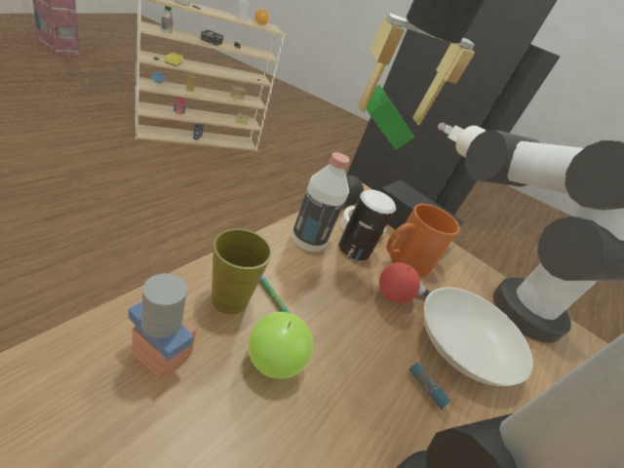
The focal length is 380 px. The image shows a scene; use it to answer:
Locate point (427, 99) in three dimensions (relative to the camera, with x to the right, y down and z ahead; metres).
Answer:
(0.150, -0.174, 0.488)

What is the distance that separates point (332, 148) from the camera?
2875 mm

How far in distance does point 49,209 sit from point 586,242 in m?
1.790

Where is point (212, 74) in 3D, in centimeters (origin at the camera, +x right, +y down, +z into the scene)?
(-54.8, -87.3, 205.5)

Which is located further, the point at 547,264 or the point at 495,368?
the point at 547,264

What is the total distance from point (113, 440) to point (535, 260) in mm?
2694

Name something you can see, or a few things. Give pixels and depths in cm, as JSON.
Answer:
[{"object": "can", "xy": [366, 225], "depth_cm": 64.9}, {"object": "mug", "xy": [422, 239], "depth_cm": 67.2}, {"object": "block", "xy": [388, 119], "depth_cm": 47.8}, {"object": "battery", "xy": [430, 385], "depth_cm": 51.4}]

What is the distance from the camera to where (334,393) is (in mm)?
479

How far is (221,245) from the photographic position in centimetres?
50.2

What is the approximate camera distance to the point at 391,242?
2.243 ft

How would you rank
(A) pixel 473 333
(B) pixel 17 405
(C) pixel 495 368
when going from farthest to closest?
(A) pixel 473 333, (C) pixel 495 368, (B) pixel 17 405

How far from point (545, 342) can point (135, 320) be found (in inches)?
26.78

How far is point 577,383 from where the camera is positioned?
24.8cm

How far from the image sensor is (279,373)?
1.428 ft

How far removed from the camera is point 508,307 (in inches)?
27.25

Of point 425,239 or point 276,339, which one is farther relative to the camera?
point 425,239

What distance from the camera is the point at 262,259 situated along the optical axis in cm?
51.3

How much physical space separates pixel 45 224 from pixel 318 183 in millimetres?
1366
